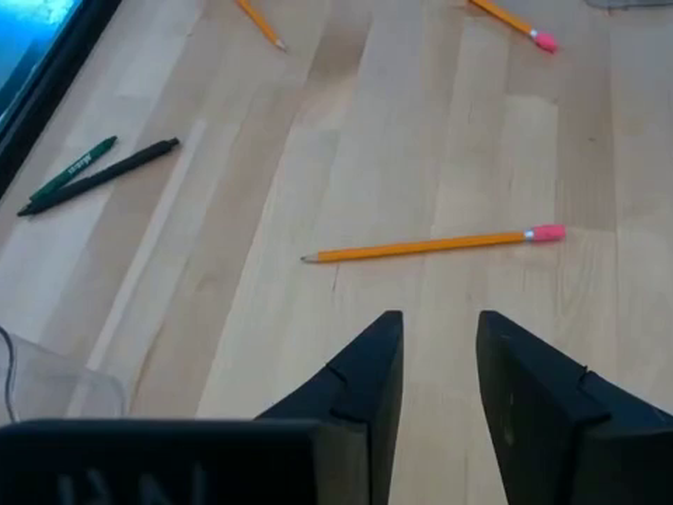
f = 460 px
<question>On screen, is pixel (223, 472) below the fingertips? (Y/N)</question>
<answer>Y</answer>
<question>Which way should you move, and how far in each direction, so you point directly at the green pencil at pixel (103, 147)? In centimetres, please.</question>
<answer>Left 28.6 centimetres, up 0.9 centimetres</answer>
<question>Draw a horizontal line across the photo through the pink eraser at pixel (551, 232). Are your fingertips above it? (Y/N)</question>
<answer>N</answer>
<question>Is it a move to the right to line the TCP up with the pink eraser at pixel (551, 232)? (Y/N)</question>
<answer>Y</answer>
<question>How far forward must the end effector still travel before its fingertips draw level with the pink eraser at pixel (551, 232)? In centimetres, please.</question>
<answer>23.7 centimetres</answer>
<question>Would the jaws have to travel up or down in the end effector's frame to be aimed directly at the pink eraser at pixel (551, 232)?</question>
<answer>Down</answer>
